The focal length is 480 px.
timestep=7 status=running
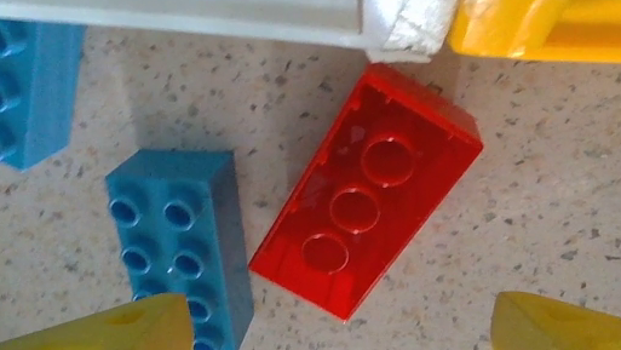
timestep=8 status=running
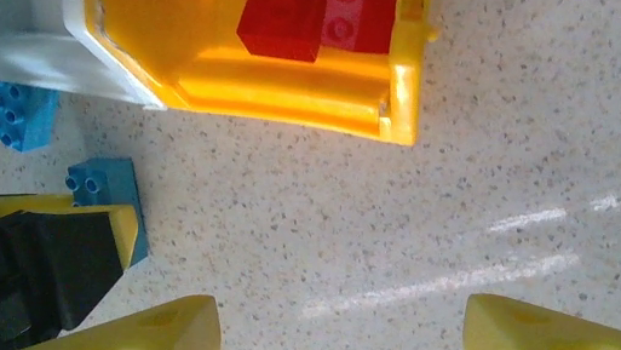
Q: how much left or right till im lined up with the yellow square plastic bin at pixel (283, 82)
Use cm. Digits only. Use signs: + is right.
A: -2.3
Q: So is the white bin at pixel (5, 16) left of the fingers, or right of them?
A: left
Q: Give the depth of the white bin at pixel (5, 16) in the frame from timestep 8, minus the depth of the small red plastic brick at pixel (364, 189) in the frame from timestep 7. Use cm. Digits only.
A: 13.5
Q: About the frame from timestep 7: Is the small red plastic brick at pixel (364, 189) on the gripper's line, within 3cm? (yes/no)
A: Yes
